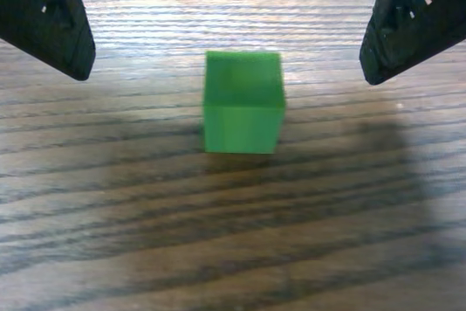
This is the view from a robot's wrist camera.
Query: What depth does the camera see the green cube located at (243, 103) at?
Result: 8.8 cm
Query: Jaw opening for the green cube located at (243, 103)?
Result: 2.5 cm
